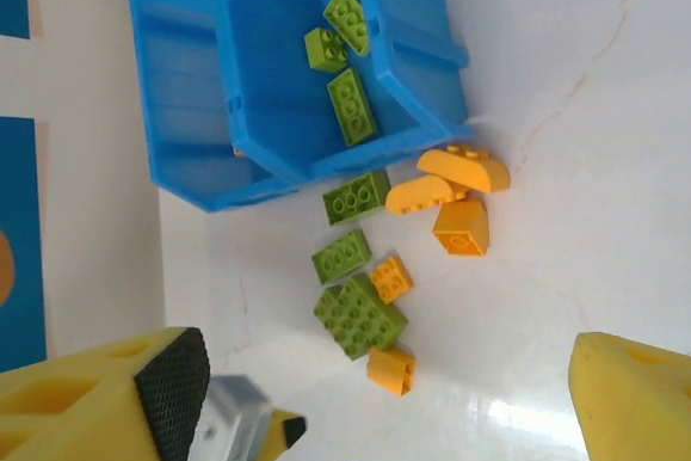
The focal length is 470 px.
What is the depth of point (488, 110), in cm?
35.5
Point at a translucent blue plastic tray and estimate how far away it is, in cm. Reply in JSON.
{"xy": [227, 6], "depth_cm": 37.3}
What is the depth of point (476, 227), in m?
0.34
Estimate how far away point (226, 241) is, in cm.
57.7
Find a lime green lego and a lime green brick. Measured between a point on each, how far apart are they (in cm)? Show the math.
Lime green lego: pixel (359, 197), depth ≈ 41.0 cm
Lime green brick: pixel (346, 90), depth ≈ 42.6 cm
Offset across the image ≈ 9.8 cm
Depth offset = 42.6 − 41.0 = 1.6 cm
Straight-line distance = √(offset across the image² + depth offset²) = √(9.8² + 1.6²) = 9.9 cm
